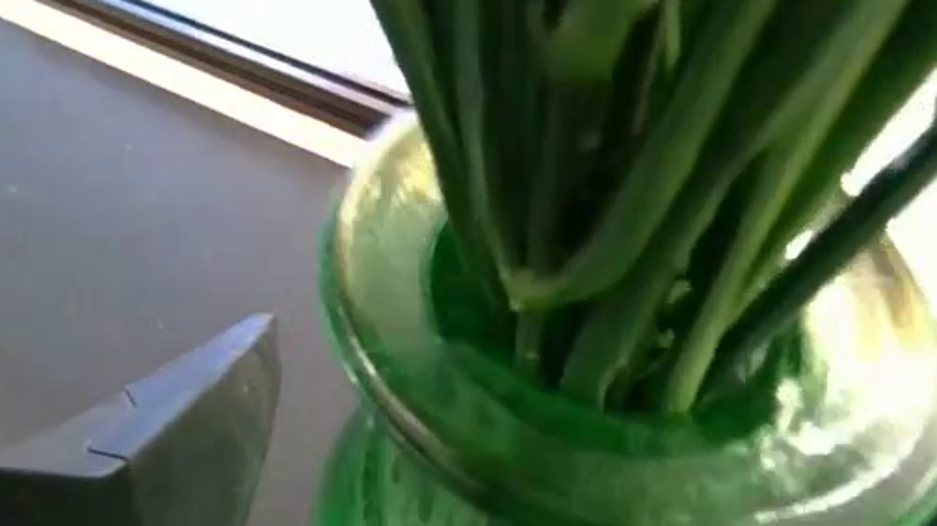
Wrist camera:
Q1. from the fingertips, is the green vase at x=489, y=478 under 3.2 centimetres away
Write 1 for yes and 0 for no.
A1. 0

